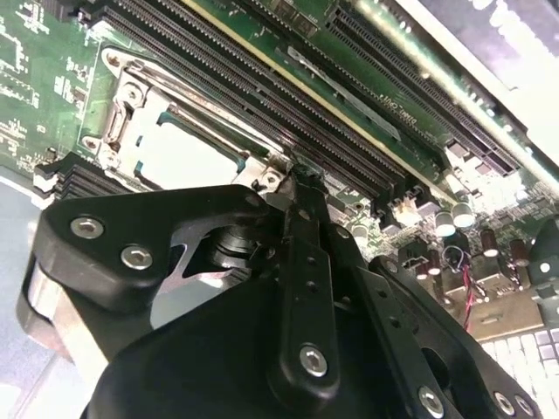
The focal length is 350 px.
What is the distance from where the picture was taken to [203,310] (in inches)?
2.77

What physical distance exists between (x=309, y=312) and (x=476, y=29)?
57mm

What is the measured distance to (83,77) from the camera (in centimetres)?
14.8

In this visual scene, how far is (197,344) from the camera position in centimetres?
6.3

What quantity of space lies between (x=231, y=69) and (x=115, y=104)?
0.055 metres

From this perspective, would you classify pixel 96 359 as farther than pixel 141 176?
No

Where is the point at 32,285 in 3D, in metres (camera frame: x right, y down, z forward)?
(-0.052, 0.016, 0.072)

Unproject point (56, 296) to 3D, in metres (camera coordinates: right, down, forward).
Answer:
(-0.044, 0.018, 0.069)

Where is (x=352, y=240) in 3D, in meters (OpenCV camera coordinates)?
(0.026, 0.011, 0.120)

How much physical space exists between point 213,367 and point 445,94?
109 mm

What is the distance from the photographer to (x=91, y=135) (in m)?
0.172

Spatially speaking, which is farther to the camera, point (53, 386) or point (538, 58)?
point (53, 386)

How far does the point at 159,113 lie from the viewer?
0.477 feet

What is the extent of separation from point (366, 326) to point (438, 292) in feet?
0.411

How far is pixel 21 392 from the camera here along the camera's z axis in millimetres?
165

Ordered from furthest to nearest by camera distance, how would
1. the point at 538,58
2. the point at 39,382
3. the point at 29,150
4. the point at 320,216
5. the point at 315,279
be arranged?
the point at 29,150 > the point at 39,382 > the point at 320,216 > the point at 315,279 > the point at 538,58

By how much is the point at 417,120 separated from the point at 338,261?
6.6cm

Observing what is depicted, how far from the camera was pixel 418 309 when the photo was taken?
100 millimetres

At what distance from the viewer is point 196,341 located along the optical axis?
63 millimetres

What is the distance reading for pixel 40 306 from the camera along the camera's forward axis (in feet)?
0.240

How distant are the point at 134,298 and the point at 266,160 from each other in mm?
102

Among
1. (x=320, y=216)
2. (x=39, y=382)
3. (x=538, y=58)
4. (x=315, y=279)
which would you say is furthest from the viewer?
(x=39, y=382)

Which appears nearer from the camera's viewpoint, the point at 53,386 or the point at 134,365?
the point at 134,365
